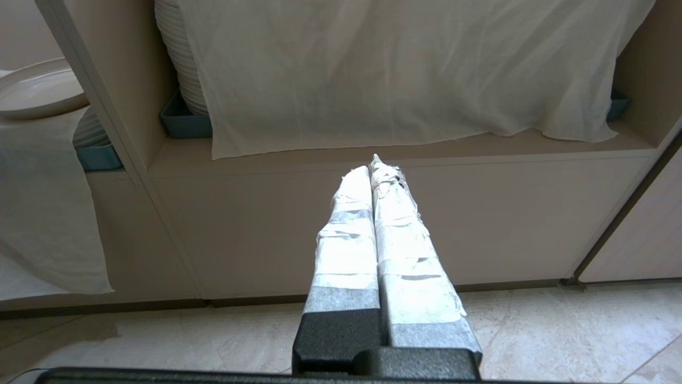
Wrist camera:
Q: Compute the depth of pixel x=212, y=196 in camera coordinates. (Unit: mm) Number only.
A: 555
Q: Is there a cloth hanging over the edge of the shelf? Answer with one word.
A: Yes
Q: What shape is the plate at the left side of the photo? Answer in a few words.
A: Round or oval
Q: which is nearer, pixel x=541, y=111 or the tiled floor @ x=533, y=330
A: pixel x=541, y=111
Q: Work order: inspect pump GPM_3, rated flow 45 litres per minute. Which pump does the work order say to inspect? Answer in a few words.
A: Pump GPM_3
Q: does pixel x=270, y=25 sit further than 800 mm away from the lens
A: no
Q: Which sits further from the lens, pixel x=206, y=77 or pixel x=476, y=229?
A: pixel x=476, y=229
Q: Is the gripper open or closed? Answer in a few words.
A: It is closed.
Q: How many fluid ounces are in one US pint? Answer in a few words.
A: 16 fluid ounces
